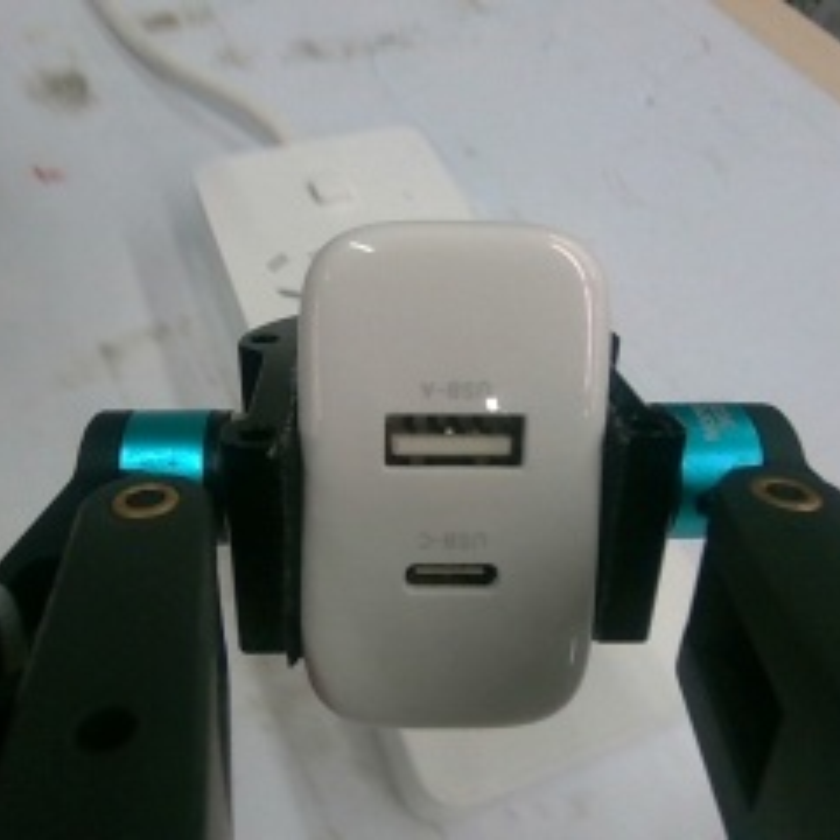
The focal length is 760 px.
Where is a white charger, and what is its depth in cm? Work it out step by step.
Pixel: (456, 337)
Edge pixels: (455, 225), (455, 726)
Span in pixels = 726 - 225 = 501 px
Actual span ≈ 5.9 cm
Depth = focal length * actual span / span in pixels = 760 * 5.9 / 501 = 9.0 cm
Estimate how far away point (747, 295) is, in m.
0.288
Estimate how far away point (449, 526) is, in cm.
8.7
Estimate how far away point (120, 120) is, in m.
0.316
